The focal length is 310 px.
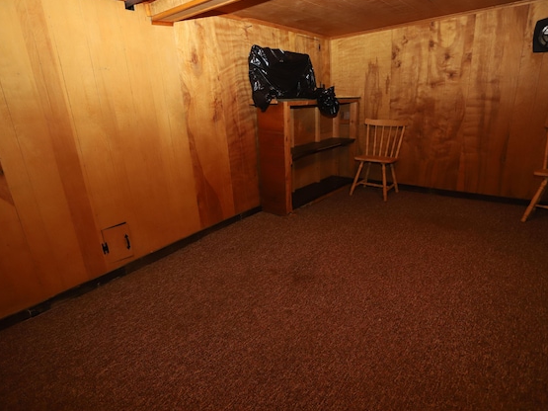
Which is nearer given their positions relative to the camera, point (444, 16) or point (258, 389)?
point (258, 389)

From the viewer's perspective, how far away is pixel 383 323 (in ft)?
5.37

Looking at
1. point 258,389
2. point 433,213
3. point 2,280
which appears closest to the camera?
point 258,389

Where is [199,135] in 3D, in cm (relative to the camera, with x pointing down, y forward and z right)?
(-59, 264, -62)

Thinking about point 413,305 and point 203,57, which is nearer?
point 413,305

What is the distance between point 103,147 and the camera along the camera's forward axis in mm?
2040

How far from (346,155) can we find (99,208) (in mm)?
3101

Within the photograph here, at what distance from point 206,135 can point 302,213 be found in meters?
1.22

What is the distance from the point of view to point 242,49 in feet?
9.42

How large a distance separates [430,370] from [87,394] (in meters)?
1.46

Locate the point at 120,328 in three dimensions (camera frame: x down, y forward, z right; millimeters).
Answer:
(671, 1716, -836)

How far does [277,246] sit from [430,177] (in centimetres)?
218

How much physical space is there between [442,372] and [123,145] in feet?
7.30

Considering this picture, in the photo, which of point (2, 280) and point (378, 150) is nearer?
point (2, 280)

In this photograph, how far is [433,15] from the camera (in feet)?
10.1

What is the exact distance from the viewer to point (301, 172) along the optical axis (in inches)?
151

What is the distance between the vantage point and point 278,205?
10.4 feet

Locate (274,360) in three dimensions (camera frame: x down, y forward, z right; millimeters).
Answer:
(711, 1451, 0)

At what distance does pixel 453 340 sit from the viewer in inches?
59.2

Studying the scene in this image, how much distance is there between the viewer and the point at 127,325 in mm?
1738

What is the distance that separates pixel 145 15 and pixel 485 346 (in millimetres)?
2762

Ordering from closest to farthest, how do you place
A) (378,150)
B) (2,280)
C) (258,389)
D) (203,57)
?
(258,389) → (2,280) → (203,57) → (378,150)

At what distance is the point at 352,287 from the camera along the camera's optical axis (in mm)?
1955
